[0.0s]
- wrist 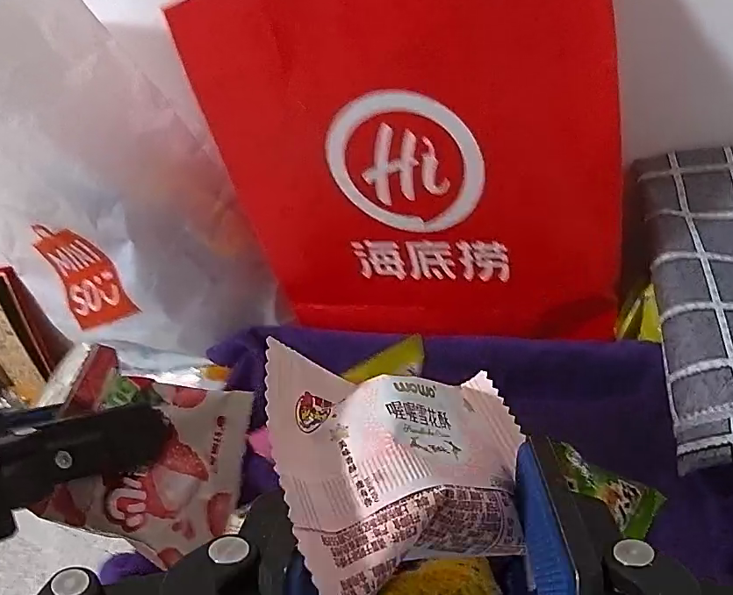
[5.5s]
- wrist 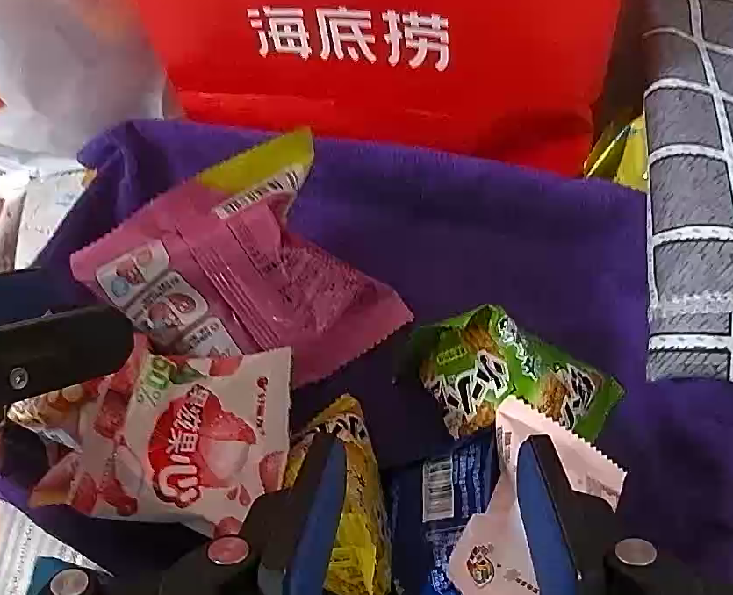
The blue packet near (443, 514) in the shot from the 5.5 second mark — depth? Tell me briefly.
16.5 cm or so.
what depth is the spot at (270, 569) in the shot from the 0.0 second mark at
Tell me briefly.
7.5 cm or so.
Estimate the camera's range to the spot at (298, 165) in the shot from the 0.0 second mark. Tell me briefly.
Roughly 29.8 cm.
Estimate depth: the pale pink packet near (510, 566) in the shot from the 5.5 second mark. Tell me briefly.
Its depth is about 12.5 cm.
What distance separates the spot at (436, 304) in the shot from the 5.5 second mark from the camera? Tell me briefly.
Estimated at 23.4 cm.
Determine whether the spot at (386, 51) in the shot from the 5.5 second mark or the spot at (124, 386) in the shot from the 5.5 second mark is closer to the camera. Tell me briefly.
The spot at (124, 386) in the shot from the 5.5 second mark, I think.
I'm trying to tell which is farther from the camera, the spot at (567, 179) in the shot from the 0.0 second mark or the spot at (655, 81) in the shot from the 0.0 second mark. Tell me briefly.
I'd go with the spot at (655, 81) in the shot from the 0.0 second mark.
